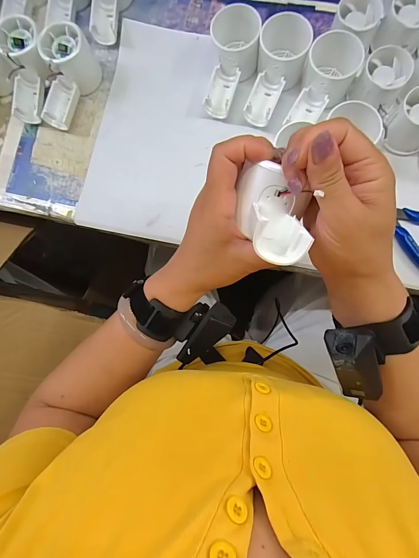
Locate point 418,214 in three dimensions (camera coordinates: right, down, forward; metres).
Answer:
(0.244, -0.075, 0.342)

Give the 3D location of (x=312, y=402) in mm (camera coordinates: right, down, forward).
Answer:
(81, 98, 231)

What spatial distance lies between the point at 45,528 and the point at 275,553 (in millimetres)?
119

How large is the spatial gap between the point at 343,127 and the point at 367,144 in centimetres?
1.9

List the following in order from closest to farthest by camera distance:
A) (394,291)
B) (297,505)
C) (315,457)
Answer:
1. (297,505)
2. (315,457)
3. (394,291)

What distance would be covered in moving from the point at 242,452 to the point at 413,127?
14.86 inches

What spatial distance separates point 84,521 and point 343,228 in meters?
0.220

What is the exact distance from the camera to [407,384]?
255 mm

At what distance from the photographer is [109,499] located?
0.543ft

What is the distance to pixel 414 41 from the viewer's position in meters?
0.351

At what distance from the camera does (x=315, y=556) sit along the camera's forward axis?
141 millimetres

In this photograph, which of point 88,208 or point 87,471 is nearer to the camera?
point 87,471

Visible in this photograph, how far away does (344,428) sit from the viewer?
8.30 inches

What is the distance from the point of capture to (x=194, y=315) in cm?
28.4

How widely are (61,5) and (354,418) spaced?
1.994ft

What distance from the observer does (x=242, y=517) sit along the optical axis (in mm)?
160

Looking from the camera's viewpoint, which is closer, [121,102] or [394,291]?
[394,291]

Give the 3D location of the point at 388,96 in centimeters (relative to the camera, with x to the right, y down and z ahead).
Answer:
(20.9, -21.4, 34.3)

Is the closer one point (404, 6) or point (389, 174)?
point (389, 174)

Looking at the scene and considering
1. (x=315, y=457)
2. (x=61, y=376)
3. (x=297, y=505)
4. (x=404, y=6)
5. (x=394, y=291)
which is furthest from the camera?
(x=404, y=6)

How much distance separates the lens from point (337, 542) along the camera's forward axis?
0.153m

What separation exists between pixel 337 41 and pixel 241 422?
0.420 metres

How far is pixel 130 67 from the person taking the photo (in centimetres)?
40.6
